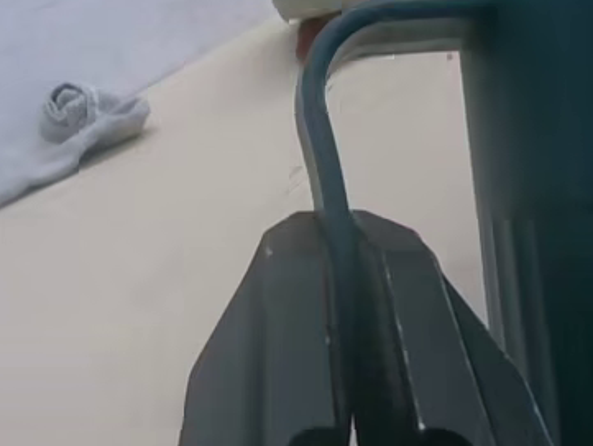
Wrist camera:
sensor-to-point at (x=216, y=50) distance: 727 mm.
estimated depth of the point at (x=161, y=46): 688 mm.
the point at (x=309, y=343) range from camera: 63 mm.
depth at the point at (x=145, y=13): 674 mm.
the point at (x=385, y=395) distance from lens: 68 mm.
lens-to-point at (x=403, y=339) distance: 67 mm.
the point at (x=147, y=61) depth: 680 mm.
